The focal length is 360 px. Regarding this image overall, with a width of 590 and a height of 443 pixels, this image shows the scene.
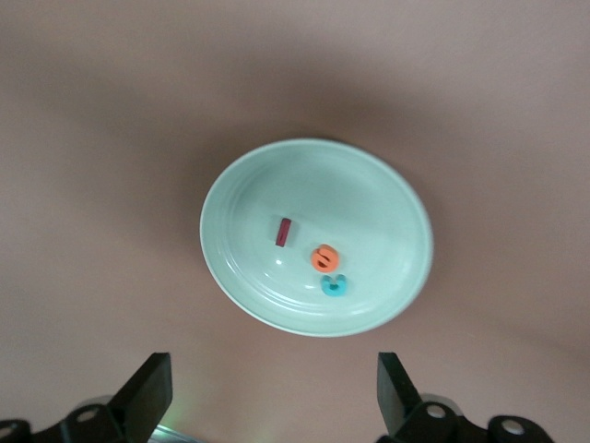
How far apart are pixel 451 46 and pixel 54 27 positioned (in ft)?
0.96

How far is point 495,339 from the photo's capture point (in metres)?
0.36

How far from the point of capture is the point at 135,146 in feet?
1.02

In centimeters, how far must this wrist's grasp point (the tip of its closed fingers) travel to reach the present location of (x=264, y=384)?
32.0

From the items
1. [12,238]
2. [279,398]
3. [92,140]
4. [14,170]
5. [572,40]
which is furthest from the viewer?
[279,398]

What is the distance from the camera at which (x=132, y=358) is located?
0.47 meters

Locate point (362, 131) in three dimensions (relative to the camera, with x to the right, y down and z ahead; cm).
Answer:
(5.0, -7.3, 27.6)

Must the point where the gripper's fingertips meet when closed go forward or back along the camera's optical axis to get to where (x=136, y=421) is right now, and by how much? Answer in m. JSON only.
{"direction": "back", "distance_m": 0.045}

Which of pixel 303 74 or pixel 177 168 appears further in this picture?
pixel 177 168

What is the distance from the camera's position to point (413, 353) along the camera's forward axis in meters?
0.38

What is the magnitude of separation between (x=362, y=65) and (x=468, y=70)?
0.07m

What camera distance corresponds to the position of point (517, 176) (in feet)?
0.90

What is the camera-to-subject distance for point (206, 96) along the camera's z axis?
28.0cm

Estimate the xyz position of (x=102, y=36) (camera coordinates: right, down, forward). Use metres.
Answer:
(-0.149, -0.144, 0.269)

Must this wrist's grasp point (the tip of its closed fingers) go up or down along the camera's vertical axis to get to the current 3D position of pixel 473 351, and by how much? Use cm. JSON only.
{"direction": "down", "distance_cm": 6.8}

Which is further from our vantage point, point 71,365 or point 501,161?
point 71,365

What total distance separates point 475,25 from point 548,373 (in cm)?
34.6

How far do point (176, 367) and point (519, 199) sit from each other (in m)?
0.43

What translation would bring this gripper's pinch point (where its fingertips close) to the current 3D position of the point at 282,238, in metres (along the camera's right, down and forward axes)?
(-0.004, -0.051, 0.159)

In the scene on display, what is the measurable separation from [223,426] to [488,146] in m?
0.50

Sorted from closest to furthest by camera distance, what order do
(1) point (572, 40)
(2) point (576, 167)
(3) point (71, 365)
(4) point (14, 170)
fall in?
(1) point (572, 40), (2) point (576, 167), (4) point (14, 170), (3) point (71, 365)

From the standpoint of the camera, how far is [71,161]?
329 millimetres

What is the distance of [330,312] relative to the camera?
0.36 m

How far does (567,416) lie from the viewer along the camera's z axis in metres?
0.39

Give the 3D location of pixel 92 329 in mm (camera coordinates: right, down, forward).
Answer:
(-261, 133, 451)

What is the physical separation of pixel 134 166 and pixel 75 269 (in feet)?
0.54

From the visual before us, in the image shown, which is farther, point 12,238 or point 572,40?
point 12,238
